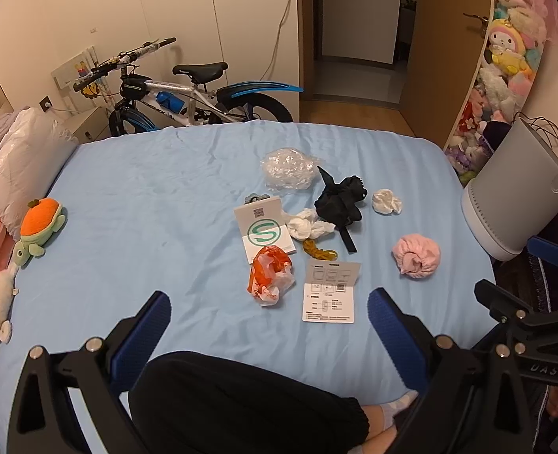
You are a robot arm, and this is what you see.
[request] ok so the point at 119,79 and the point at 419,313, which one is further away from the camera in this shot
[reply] the point at 119,79
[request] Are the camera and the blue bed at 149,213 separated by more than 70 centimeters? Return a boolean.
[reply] false
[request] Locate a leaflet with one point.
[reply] 330,291
